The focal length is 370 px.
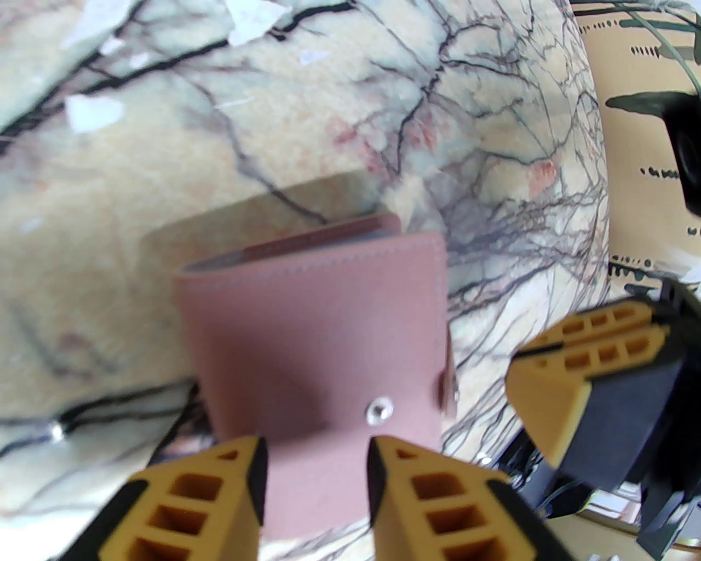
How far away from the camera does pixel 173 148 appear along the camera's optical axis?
86 millimetres

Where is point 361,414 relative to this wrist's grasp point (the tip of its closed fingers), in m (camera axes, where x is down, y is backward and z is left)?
(-0.003, -0.009, -0.018)

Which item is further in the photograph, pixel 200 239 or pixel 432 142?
pixel 432 142

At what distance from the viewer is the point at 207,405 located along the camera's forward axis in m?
0.09

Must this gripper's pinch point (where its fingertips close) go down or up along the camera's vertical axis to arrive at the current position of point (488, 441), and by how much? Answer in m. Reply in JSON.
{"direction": "down", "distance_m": 0.082}

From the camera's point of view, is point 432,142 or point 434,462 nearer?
point 434,462

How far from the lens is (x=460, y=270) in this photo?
0.16 metres

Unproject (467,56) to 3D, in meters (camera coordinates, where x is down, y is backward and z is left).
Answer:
(-0.108, -0.150, -0.076)

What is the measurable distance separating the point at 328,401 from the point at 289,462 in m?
0.02

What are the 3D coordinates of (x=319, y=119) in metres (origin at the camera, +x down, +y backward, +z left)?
(-0.047, -0.109, 0.000)

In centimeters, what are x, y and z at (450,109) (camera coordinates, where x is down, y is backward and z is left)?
(-7.2, -14.5, -5.9)

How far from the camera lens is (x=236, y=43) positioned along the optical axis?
8.9 cm

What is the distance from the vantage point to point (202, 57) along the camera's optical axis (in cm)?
8.5

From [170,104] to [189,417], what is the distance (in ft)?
0.29

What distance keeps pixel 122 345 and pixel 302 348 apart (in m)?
0.05

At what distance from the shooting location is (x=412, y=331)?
101mm

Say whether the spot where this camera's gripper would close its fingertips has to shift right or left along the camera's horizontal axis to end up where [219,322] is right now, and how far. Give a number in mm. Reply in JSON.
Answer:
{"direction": "left", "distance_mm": 18}

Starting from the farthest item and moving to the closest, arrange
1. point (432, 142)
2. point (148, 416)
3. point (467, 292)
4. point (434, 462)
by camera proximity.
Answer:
1. point (467, 292)
2. point (432, 142)
3. point (148, 416)
4. point (434, 462)

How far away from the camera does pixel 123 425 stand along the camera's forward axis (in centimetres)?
8.7

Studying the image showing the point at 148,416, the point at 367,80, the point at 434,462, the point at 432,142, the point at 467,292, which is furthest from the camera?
the point at 467,292

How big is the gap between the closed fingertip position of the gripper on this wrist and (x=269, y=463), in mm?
15

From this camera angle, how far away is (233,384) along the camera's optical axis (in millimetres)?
88

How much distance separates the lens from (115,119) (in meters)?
0.07

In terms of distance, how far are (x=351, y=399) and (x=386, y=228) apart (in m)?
0.06

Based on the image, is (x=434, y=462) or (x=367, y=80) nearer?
(x=434, y=462)

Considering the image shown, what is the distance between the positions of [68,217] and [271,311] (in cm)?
5.7

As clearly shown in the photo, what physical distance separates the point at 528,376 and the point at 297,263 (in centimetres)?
8.8
